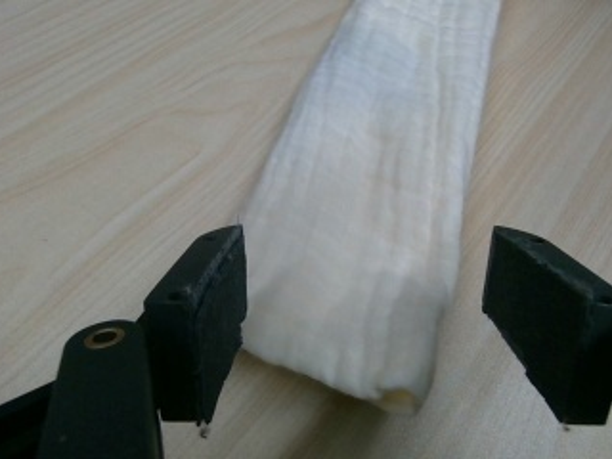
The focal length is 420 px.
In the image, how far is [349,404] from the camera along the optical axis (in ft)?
0.397

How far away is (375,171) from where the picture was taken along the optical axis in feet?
0.529

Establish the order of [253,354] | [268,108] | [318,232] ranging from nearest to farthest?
[253,354] → [318,232] → [268,108]

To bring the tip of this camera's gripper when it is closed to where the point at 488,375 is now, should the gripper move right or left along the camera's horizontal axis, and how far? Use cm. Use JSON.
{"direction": "right", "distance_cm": 4.0}

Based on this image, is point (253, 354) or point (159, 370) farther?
point (253, 354)

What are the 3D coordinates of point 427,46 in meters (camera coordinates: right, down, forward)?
(0.059, -0.089, 0.198)

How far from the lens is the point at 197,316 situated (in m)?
0.069

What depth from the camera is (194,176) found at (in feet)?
0.518

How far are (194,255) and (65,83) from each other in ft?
0.465

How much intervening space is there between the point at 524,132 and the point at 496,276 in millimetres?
110

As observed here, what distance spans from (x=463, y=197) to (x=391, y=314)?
5.7 centimetres

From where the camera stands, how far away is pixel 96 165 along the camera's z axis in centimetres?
15.9

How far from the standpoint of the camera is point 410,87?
0.184m

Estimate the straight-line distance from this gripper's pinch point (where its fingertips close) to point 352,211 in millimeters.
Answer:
43

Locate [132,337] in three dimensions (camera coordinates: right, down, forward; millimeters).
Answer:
(-27, 17, 66)

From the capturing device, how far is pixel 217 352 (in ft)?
0.255

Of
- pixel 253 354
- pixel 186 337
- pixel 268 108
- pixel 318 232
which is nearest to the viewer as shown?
pixel 186 337

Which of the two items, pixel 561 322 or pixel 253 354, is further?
pixel 253 354

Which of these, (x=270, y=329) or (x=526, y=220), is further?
(x=526, y=220)

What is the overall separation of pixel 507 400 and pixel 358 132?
11.1 cm

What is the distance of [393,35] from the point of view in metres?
0.201

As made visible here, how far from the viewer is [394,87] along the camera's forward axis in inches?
7.25

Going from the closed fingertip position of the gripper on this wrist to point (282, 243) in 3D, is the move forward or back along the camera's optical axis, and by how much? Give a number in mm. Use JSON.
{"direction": "forward", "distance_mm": 34}

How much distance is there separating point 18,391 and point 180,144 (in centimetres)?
9.6

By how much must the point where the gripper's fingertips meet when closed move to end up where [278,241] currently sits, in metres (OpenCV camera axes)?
(-0.026, -0.002, 0.034)

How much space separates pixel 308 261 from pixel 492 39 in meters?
0.154

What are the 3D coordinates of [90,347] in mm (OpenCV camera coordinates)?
(-33, 18, 65)
